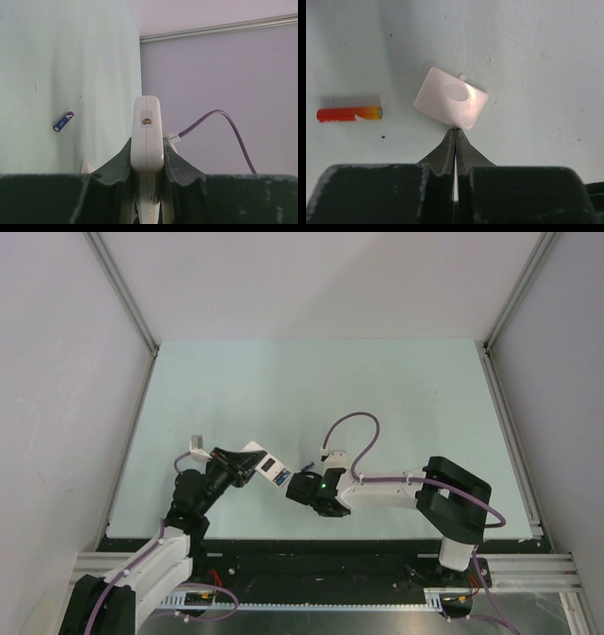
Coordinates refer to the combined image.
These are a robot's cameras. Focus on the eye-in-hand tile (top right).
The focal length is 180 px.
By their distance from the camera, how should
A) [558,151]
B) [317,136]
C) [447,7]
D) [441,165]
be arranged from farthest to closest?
[558,151]
[317,136]
[447,7]
[441,165]

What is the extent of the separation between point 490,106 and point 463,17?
68 mm

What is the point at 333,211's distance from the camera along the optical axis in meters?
0.030

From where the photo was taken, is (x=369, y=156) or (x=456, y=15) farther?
(x=369, y=156)

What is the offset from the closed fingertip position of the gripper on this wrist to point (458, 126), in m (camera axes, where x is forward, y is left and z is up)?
(0.000, -0.002, 0.006)

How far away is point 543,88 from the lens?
0.478ft

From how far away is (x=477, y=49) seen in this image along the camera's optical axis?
0.130 metres

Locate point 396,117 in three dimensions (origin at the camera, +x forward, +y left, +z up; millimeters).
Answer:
(143, 47, -3)

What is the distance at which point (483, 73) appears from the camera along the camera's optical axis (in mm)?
137

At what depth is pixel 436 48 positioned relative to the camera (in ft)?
0.418

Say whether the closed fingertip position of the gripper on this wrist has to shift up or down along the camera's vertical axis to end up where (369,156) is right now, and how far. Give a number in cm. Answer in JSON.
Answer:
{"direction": "down", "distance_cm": 2.0}

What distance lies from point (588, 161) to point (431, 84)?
0.170m

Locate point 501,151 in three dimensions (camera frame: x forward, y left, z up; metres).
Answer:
(0.164, -0.040, -0.035)

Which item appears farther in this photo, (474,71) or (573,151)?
(573,151)

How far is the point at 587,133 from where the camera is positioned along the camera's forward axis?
166 millimetres

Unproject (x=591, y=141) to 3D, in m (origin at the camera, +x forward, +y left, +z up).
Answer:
(0.170, -0.126, -0.026)

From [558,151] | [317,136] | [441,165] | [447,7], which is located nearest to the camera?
[441,165]

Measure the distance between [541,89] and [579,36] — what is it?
45mm

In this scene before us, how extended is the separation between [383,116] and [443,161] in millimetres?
79

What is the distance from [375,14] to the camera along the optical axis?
116mm

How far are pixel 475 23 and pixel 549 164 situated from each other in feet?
0.475

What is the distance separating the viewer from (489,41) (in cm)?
12.9

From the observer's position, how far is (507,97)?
14.6cm

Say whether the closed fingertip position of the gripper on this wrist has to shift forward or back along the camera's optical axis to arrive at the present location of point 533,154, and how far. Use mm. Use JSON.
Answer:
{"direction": "forward", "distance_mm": 19}

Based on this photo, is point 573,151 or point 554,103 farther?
point 573,151

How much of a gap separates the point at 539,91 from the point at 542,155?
63 mm

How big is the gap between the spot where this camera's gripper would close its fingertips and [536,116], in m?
0.070
